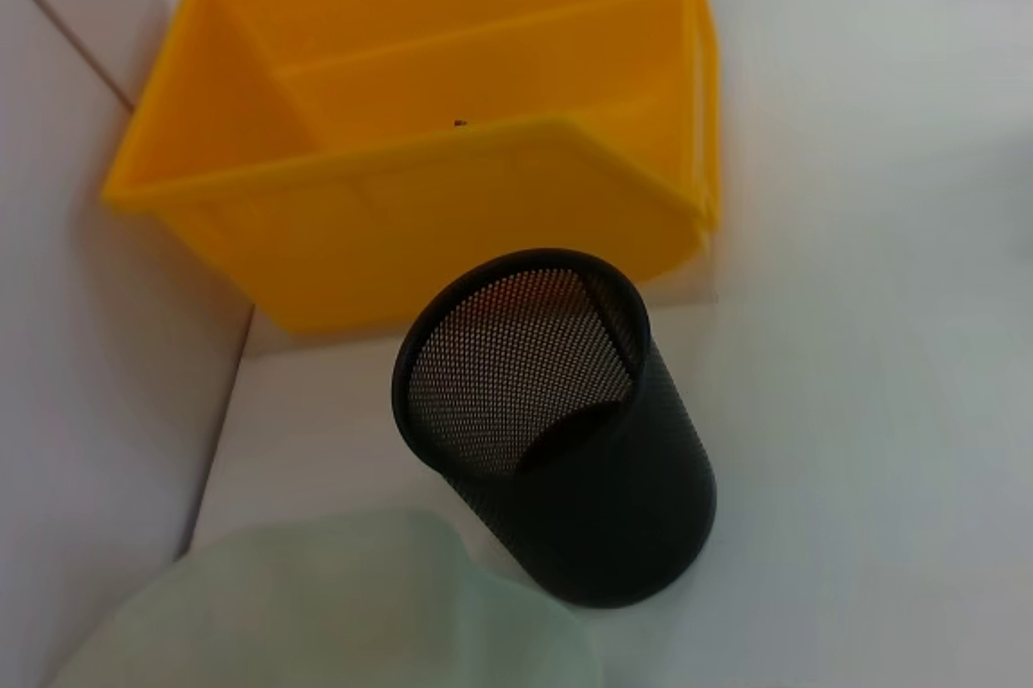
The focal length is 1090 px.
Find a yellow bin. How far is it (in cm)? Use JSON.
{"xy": [432, 178], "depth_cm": 39.2}
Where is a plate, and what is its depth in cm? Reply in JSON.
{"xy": [308, 635], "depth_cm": 39.0}
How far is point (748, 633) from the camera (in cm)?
36.4
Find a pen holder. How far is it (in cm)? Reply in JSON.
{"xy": [556, 432], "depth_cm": 41.9}
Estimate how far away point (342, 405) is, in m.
0.47
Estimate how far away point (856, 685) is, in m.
0.34
